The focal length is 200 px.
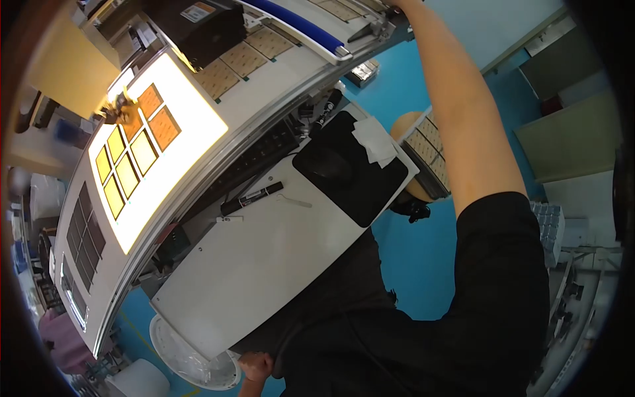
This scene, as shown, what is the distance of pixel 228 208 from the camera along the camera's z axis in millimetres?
388

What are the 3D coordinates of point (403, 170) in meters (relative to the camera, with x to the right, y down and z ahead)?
(0.191, -0.061, 0.453)

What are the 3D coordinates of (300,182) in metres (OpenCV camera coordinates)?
(-0.045, -0.028, 0.418)

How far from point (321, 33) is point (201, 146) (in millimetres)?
266

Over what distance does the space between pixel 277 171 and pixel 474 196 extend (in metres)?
0.36

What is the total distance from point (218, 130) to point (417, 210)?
0.79m

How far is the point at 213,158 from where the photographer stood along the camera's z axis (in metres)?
0.26

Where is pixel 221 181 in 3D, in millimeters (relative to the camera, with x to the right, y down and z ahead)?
(-205, -30, 379)

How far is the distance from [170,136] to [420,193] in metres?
0.59

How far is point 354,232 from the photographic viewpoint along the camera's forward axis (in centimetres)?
42.3

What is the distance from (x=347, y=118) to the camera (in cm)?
44.8

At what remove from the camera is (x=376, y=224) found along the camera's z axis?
0.96m

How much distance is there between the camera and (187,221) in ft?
1.24

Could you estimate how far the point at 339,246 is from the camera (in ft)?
1.37

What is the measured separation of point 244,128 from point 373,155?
284 millimetres

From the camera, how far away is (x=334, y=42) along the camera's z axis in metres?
0.26

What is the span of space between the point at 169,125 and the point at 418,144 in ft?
1.74

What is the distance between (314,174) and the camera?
0.42 m
